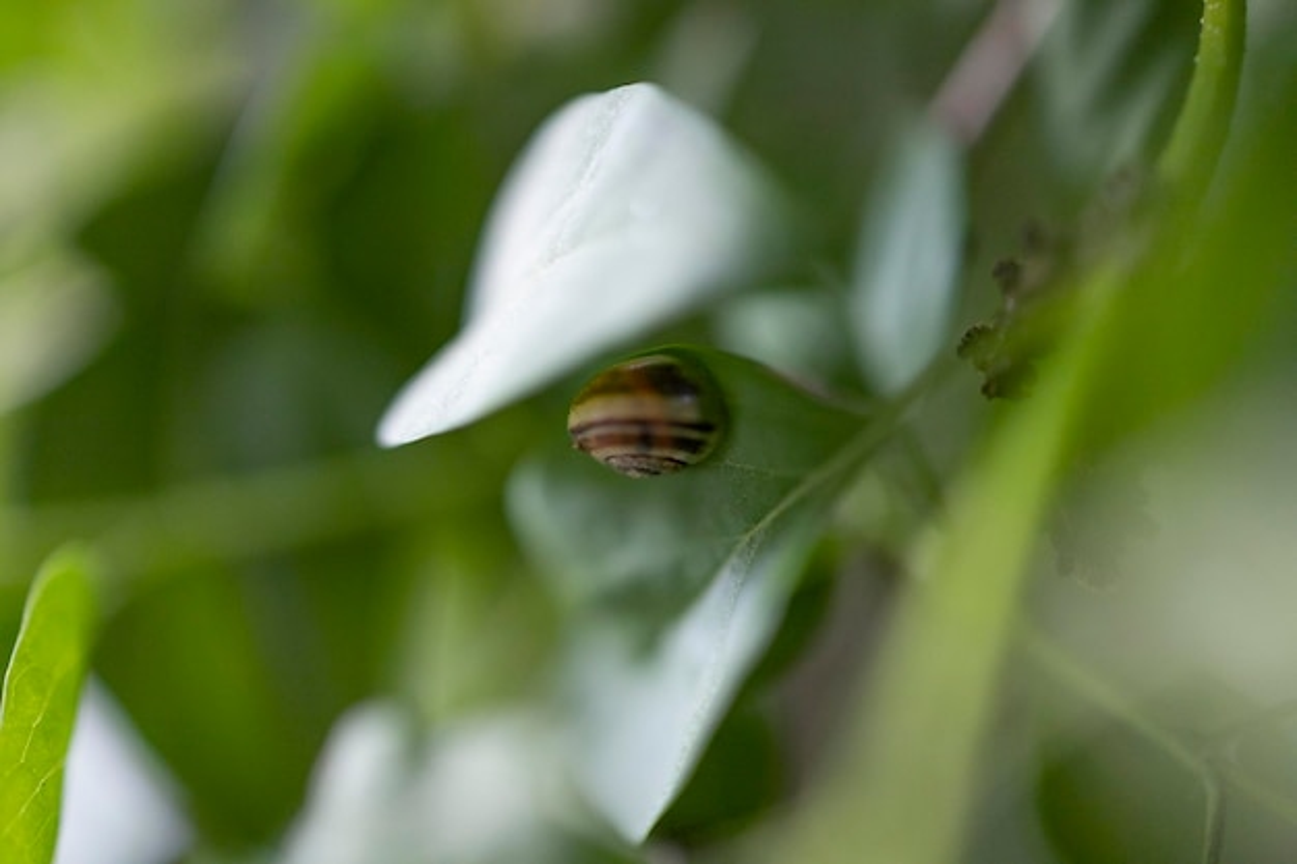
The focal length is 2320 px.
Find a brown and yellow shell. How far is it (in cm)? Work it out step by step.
Position in the image: (649, 415)
Endpoints: (568, 423), (724, 409)
Apparent size = √((724 - 568)² + (423 - 409)²) = 157 px
Actual size ≈ 1.9 cm
Depth = focal length · actual size / apparent size = 2320 · 1.9 / 157 = 28.1 cm
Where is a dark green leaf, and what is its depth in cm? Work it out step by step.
Position in the image: (680, 579)
Endpoints: (585, 790), (775, 376)
Apparent size = √((775 - 585)² + (790 - 376)²) = 456 px
Actual size ≈ 5.7 cm
Depth = focal length · actual size / apparent size = 2320 · 5.7 / 456 = 29.0 cm
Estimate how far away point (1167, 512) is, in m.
0.269
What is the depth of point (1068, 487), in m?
0.277
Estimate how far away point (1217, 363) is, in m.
0.268
